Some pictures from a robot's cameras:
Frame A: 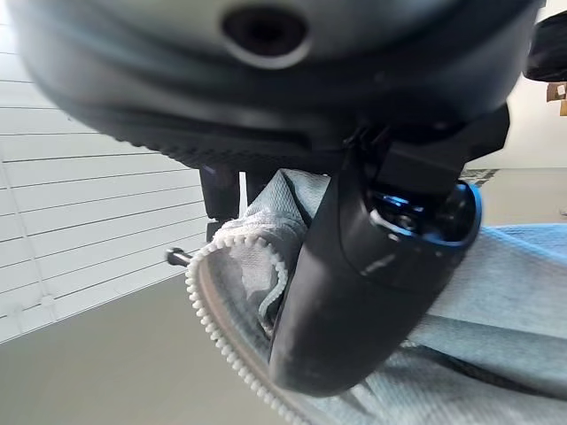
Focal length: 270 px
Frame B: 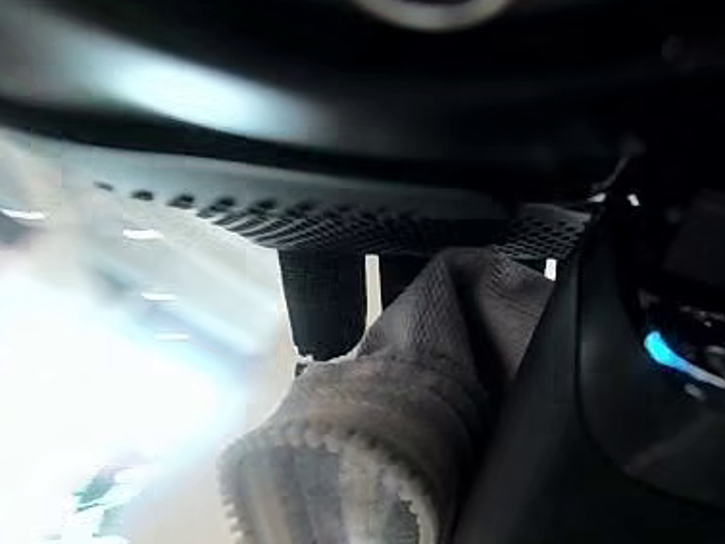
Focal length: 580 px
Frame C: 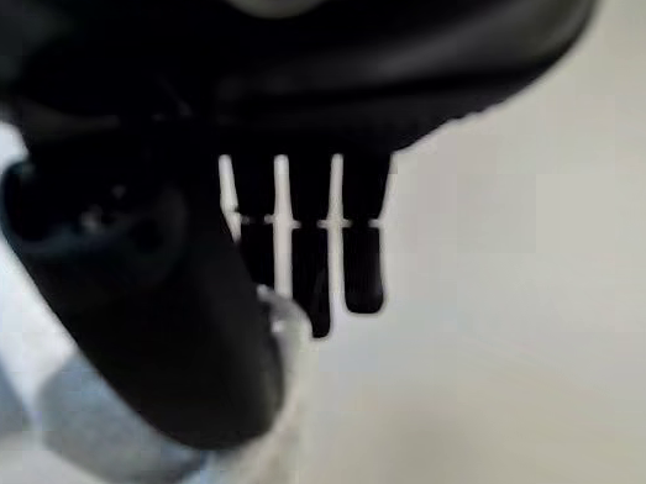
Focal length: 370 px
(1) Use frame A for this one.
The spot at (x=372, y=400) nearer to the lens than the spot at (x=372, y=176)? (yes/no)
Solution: no
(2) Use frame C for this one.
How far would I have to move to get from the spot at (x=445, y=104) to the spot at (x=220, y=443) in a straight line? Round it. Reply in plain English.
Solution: The 3D distance between the spot at (x=445, y=104) and the spot at (x=220, y=443) comes to 8 centimeters.
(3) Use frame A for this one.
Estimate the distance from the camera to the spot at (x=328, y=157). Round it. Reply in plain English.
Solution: The camera is separated from the spot at (x=328, y=157) by 7 centimeters.
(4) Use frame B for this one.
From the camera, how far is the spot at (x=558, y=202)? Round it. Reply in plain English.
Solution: The spot at (x=558, y=202) sits 6 centimeters from the camera.
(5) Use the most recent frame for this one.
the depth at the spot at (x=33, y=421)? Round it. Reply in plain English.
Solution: The distance from the camera to the spot at (x=33, y=421) is 9 centimeters.
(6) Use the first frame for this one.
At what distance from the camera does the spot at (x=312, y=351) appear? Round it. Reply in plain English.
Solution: Relative to the camera, the spot at (x=312, y=351) sits at a depth of 8 centimeters.
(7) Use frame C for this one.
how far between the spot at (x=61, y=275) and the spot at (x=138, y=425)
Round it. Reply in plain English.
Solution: The vector from the spot at (x=61, y=275) to the spot at (x=138, y=425) has a length of 6 centimeters.
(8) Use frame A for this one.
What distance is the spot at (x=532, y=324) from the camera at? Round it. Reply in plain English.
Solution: By my estimate, the spot at (x=532, y=324) is 7 centimeters from the camera.
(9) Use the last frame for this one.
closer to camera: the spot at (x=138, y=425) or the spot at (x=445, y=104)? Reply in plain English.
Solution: Of the spot at (x=138, y=425) and the spot at (x=445, y=104), the camera is closer to the spot at (x=445, y=104).
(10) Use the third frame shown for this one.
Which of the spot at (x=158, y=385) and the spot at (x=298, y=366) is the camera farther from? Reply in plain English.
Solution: Between the spot at (x=158, y=385) and the spot at (x=298, y=366), the greater distance from the camera belongs to the spot at (x=298, y=366).
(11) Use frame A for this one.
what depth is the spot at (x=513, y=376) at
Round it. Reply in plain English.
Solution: The z-distance from the camera to the spot at (x=513, y=376) is 8 centimeters.
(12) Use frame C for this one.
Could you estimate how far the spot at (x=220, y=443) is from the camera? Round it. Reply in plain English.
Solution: Relative to the camera, the spot at (x=220, y=443) sits at a depth of 8 centimeters.
